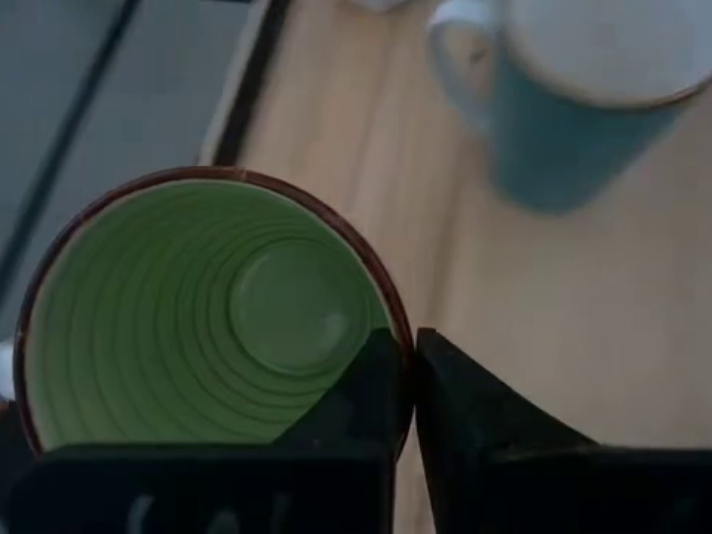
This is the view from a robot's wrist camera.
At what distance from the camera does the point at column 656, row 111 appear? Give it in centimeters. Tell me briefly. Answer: The estimated depth of the point at column 656, row 111 from the camera is 18.3 centimeters.
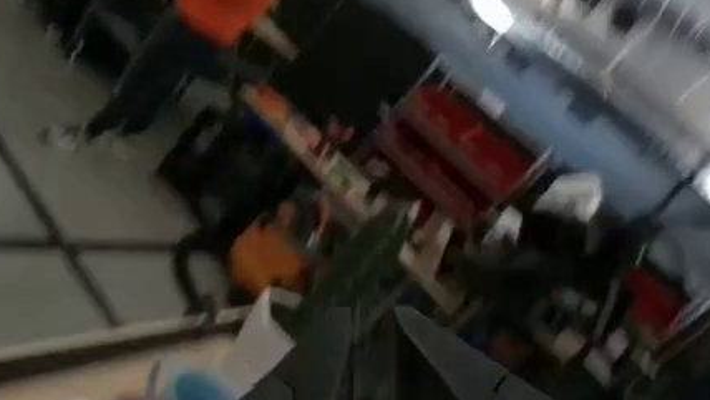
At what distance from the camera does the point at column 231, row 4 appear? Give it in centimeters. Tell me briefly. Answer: The estimated depth of the point at column 231, row 4 from the camera is 245.1 centimeters.
